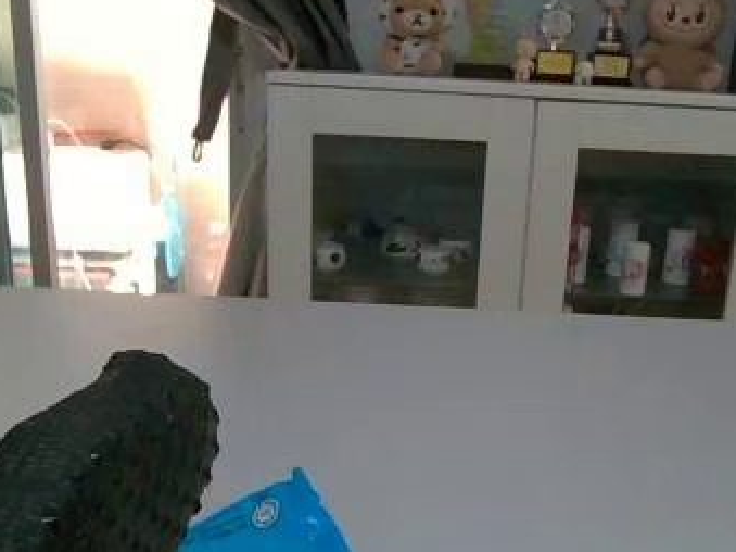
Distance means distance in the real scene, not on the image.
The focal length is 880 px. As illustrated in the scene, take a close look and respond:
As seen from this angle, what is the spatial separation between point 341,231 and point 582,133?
1.174ft

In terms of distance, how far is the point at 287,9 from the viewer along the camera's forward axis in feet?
4.856

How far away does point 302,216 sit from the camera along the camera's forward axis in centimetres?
123.9

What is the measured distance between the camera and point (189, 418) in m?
0.094

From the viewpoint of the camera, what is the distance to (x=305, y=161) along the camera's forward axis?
122.2cm

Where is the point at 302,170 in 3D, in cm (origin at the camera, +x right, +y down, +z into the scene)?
(-8.6, -14.2, 122.5)

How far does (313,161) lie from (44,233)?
704 mm

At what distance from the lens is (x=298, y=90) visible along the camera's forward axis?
1197mm

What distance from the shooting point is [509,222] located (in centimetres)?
122.4

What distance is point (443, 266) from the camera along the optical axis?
1.267 metres

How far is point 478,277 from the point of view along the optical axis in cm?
125.4

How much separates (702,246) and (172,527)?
125.2 cm

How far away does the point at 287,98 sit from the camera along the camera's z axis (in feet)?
3.941

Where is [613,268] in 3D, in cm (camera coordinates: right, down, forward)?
(35.4, -1.1, 125.9)

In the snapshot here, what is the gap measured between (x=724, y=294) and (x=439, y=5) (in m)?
0.621

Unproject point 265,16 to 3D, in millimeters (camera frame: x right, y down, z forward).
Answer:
(-162, -418, 1477)
